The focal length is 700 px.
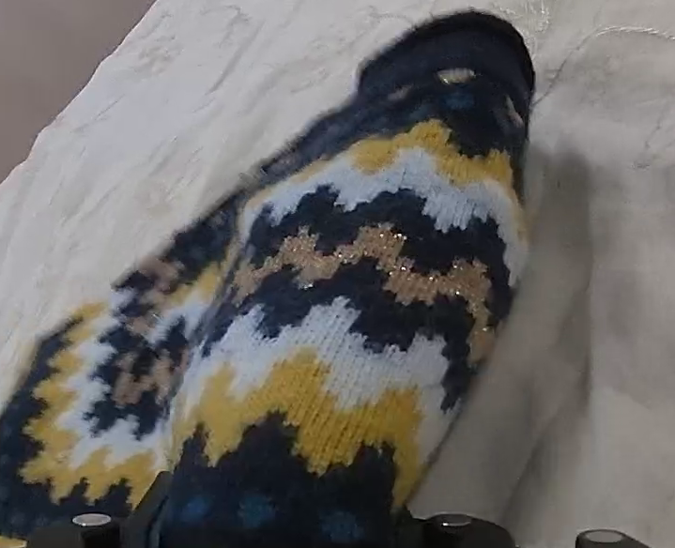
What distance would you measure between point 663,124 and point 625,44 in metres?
0.045

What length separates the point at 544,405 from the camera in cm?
16.8

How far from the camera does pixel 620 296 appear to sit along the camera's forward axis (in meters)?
0.170

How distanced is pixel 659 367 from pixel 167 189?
11.11 inches

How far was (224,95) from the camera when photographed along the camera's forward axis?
393mm

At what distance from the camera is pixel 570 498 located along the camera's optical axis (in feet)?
0.488

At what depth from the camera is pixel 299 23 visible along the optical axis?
0.385 metres

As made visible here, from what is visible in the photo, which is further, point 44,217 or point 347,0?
point 44,217

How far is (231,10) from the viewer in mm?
473

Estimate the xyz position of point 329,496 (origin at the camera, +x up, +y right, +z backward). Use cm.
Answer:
(-3.4, -0.1, -10.3)

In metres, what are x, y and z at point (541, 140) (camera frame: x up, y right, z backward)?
(0.045, 0.068, -0.222)

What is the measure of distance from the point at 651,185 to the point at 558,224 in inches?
1.21

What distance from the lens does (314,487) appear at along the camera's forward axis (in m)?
0.103

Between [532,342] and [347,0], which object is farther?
[347,0]

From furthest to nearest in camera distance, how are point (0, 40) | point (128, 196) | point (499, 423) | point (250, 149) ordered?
point (0, 40)
point (128, 196)
point (250, 149)
point (499, 423)

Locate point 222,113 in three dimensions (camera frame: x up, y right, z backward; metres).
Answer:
(0.091, -0.063, -0.380)

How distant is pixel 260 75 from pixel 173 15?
0.239 m

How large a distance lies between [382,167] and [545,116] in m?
0.106

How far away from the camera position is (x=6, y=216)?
0.518m

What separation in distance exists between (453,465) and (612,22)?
167mm

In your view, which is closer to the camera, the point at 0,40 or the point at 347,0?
the point at 347,0

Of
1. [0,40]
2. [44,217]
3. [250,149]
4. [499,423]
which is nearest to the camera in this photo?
[499,423]

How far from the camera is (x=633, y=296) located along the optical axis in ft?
0.550
